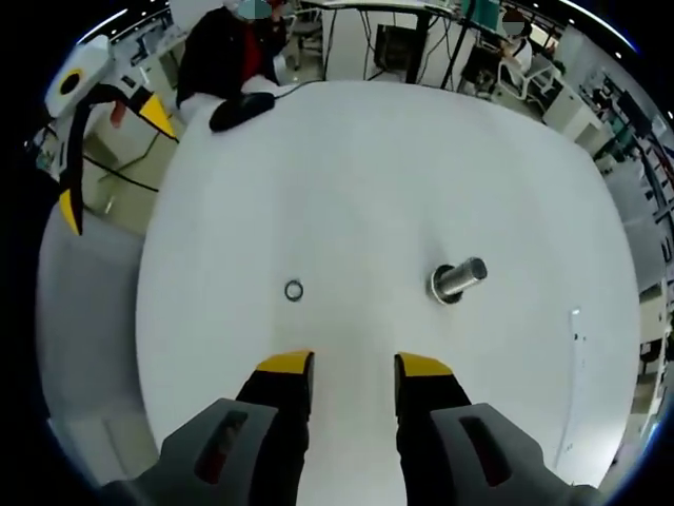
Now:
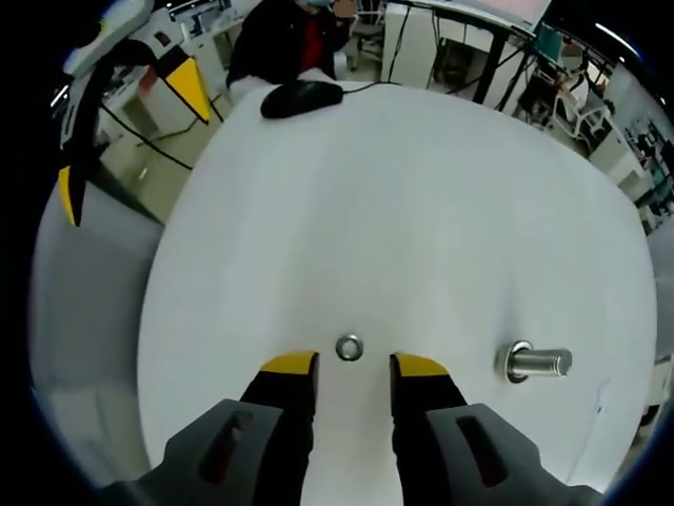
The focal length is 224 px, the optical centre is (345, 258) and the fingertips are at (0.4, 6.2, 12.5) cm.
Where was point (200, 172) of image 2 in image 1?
[167, 191]
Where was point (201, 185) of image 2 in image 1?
[170, 202]
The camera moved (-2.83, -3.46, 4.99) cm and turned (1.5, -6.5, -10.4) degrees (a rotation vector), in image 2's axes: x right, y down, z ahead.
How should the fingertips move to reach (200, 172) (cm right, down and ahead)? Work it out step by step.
Match in image 1: (167, 191)
Lens distortion: too large to triangulate
Estimated depth ≈ 21.0 cm
Right of the camera ≈ -17.1 cm
Down from the camera ≈ -10.1 cm
Offset = (right, down, depth) − fingertips = (-17.1, -10.1, 21.0) − (0.4, 6.2, 12.5) = (-17.5, -16.3, 8.5) cm
Between the fingers? no
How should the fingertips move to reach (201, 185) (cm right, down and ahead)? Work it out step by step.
Match in image 1: (170, 202)
Lens distortion: too large to triangulate
Estimated depth ≈ 20.3 cm
Right of the camera ≈ -16.0 cm
Down from the camera ≈ -8.2 cm
Offset = (right, down, depth) − fingertips = (-16.0, -8.2, 20.3) − (0.4, 6.2, 12.5) = (-16.4, -14.4, 7.8) cm
Between the fingers? no
